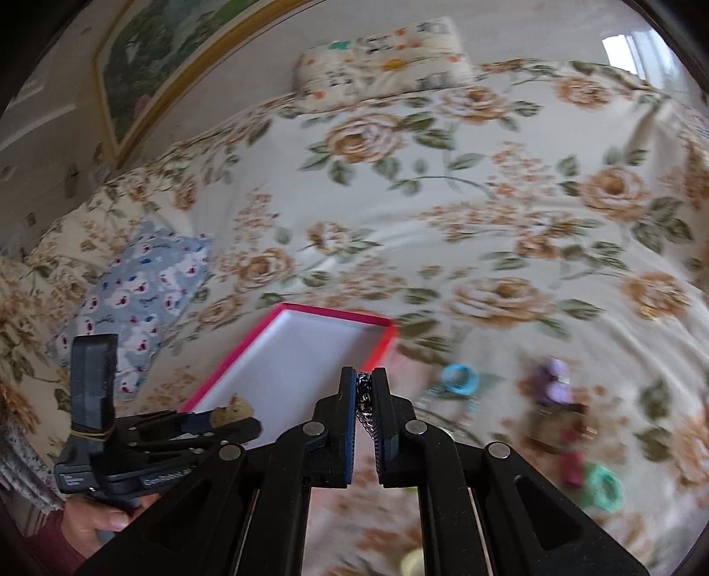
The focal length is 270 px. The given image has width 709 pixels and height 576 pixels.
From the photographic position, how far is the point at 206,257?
29.41 inches

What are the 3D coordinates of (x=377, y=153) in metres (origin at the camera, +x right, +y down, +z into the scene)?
(0.039, -0.327, 0.528)

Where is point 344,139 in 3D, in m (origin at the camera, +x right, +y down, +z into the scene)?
(-0.034, -0.368, 0.531)

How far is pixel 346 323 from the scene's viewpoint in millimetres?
406

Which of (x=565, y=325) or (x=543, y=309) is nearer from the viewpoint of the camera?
(x=565, y=325)

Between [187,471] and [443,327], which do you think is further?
[443,327]

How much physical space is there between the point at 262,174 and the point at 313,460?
0.687 meters

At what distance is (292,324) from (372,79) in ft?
1.943

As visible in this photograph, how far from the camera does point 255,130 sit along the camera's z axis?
569 millimetres

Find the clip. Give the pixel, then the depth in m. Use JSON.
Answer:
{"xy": [233, 412], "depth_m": 0.221}

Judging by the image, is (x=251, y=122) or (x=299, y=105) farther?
(x=251, y=122)

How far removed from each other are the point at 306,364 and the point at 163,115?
1395 millimetres

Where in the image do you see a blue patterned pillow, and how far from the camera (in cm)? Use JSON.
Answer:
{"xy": [138, 288], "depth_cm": 54.4}

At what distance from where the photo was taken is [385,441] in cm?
7.5

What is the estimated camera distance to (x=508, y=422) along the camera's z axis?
214mm

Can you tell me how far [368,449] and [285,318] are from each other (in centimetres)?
28.7

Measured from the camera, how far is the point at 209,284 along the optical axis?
2.354 feet

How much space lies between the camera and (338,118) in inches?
20.63

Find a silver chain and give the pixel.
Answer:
[364,408]

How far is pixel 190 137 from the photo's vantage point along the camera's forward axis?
809 millimetres
